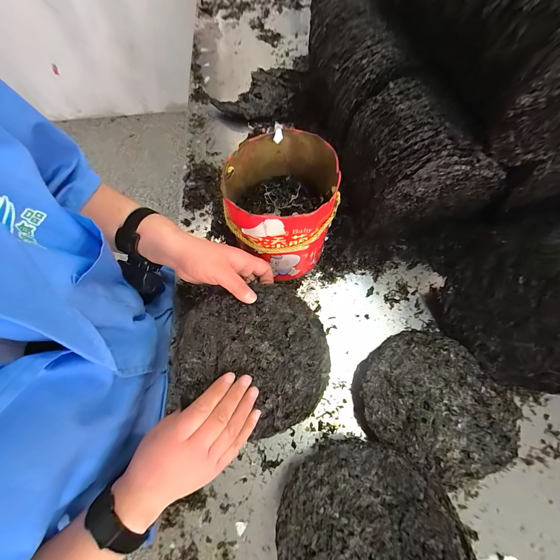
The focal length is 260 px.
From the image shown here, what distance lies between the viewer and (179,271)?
33.8cm

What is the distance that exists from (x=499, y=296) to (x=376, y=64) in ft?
1.321

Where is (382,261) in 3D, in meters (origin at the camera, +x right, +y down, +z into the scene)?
(0.195, -0.035, 0.491)

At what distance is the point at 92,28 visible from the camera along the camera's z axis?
4.117 ft

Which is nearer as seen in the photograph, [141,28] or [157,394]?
[157,394]

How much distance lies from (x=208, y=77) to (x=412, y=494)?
977mm

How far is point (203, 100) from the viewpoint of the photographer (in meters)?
0.681

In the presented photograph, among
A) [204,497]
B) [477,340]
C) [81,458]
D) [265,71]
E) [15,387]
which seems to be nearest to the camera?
[15,387]

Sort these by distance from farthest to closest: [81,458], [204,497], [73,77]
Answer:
1. [73,77]
2. [204,497]
3. [81,458]

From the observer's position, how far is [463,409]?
35.7 centimetres

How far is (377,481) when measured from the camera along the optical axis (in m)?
0.314

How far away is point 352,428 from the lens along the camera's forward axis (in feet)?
1.256

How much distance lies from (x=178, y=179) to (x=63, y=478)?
4.785ft

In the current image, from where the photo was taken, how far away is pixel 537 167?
0.385 m

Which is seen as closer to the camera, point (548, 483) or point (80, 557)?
point (80, 557)

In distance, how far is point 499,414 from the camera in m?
0.347

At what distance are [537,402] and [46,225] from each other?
0.668 meters

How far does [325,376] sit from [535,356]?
0.271 meters

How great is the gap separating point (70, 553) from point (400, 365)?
431mm

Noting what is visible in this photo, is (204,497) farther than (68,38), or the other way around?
(68,38)

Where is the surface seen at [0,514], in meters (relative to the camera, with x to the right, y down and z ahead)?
(-0.192, 0.161, 0.177)

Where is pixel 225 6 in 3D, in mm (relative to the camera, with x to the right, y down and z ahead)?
(-185, -926, 872)

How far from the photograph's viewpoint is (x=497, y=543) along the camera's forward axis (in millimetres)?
328
